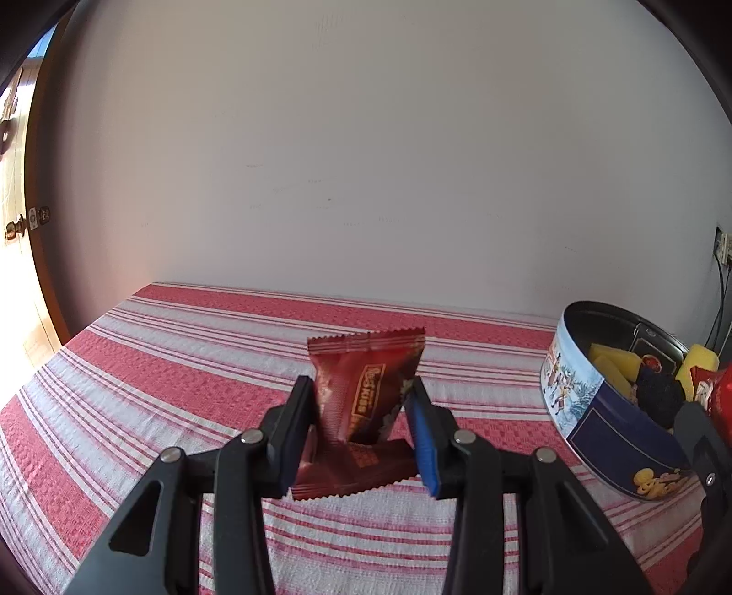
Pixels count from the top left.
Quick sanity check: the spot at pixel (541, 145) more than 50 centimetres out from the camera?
no
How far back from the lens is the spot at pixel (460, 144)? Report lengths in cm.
The depth is 27.1 centimetres.
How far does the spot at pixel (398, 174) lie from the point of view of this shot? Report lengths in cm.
Depth: 30.5 centimetres.
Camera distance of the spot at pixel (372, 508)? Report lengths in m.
It's about 0.141 metres away.
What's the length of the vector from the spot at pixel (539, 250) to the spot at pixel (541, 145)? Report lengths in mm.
They're about 142 millimetres apart.
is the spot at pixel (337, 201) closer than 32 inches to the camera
yes
